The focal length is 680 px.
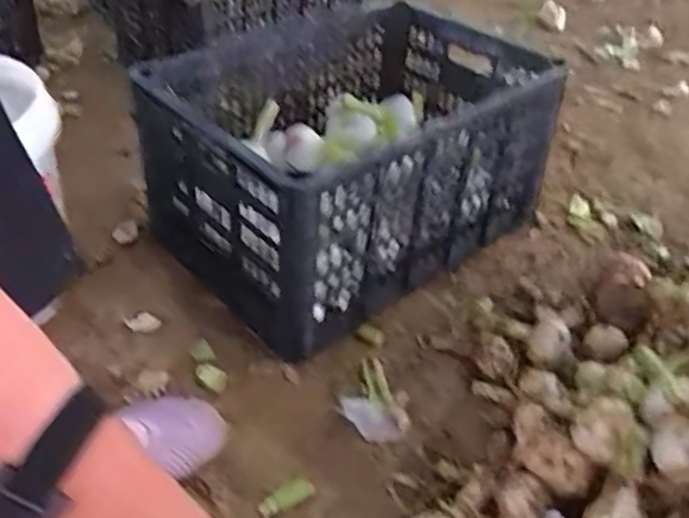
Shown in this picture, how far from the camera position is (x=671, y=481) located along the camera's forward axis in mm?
547

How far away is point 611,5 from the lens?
77.69 inches

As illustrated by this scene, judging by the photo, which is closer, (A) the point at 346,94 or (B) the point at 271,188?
(B) the point at 271,188

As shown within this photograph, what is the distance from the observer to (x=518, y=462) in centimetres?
62.9

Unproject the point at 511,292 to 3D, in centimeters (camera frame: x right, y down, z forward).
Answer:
(20.2, 4.0, 84.0)

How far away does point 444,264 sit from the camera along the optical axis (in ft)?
2.863

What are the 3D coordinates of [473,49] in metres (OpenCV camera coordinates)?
(0.173, -0.283, 0.924)

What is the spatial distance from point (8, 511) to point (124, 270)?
0.579 meters

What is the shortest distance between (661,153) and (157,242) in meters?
0.839

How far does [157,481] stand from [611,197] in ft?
2.960

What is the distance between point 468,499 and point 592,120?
925 mm

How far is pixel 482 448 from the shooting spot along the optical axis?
2.212ft

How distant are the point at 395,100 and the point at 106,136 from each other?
48.3 centimetres

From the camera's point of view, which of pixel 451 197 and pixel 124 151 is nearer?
pixel 451 197

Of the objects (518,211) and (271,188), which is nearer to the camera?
(271,188)

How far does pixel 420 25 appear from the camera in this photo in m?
0.972

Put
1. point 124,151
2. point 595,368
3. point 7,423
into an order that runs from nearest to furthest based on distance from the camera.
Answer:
point 7,423, point 595,368, point 124,151

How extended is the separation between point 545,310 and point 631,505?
256 mm

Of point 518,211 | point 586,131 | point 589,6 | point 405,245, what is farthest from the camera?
point 589,6

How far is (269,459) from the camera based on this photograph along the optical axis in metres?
0.652

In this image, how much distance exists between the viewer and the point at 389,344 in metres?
0.767

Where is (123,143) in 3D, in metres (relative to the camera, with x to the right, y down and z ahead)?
(-0.357, -0.186, 1.085)

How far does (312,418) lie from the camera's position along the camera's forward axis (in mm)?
677
